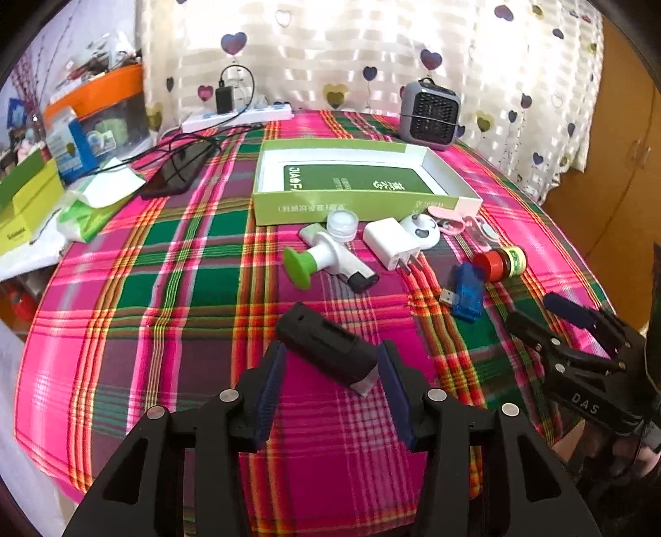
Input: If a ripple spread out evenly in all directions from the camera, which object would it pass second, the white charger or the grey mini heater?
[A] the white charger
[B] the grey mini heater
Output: [B]
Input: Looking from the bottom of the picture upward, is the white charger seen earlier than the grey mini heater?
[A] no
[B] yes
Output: [B]
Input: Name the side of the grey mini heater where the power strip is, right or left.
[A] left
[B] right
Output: [A]
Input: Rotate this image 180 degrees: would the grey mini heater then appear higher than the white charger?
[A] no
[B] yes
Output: [A]
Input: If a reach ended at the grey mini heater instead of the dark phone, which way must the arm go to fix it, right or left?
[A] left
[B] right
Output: [A]
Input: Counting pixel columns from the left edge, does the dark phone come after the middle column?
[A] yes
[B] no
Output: [B]
